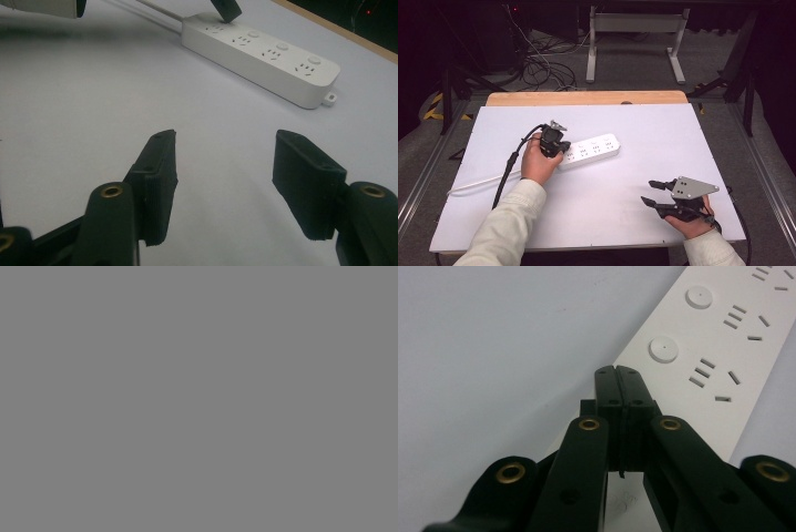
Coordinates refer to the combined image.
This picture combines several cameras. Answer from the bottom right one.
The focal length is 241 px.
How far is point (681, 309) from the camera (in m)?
0.135
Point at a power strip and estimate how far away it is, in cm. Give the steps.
Location: (717, 337)
Opposite edges: (656, 309), (773, 364)
Size in the image = sqrt((773 - 656)^2 + (364 - 309)^2) = 129 px
True size: about 6.8 cm
Depth = focal length * true size / size in the image = 241 * 6.8 / 129 = 12.7 cm
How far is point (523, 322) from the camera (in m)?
0.165
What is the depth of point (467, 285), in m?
0.178
